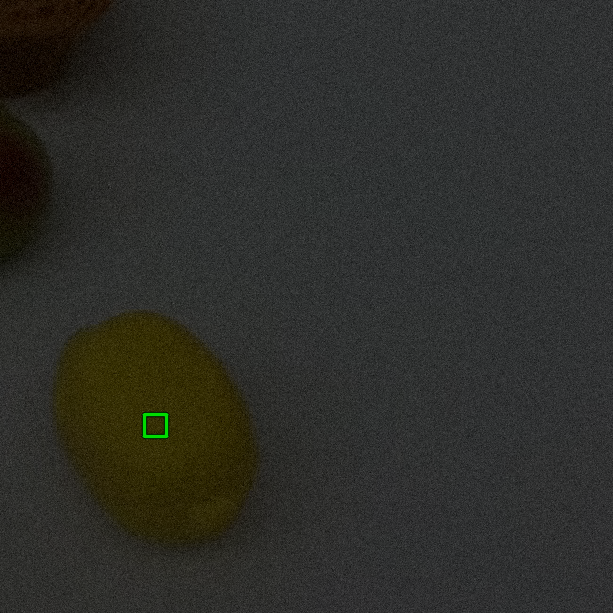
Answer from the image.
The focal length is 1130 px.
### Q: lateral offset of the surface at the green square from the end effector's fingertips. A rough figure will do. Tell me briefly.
It comes to 1 inch left.

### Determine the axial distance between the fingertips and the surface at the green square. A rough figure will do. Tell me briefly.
Estimated 8 inches.

